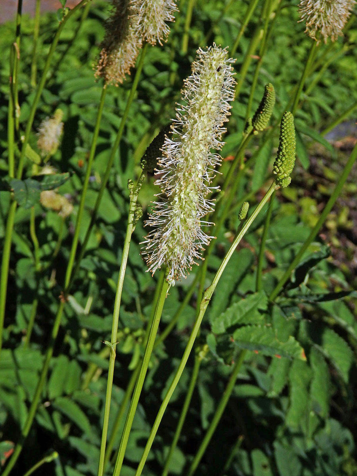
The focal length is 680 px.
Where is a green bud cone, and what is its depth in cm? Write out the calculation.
Pixel: (285, 150)
Opposite edges: (282, 186), (288, 112)
Size in the image = sqrt((288 - 282)^2 + (186 - 112)^2) = 74 px
Real size ≈ 2.5 cm
Distance from the camera = focal length * real size / size in the image = 680 * 2.5 / 74 = 23.0 cm
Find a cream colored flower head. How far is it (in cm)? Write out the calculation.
Pixel: (190, 166)
Opposite edges: (169, 282), (216, 46)
Size in the image = sqrt((216 - 169)^2 + (282 - 46)^2) = 241 px
Real size ≈ 7.9 cm
Distance from the camera = focal length * real size / size in the image = 680 * 7.9 / 241 = 22.3 cm
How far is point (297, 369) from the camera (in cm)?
32.6
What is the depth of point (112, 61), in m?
0.29
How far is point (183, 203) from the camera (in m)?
0.22
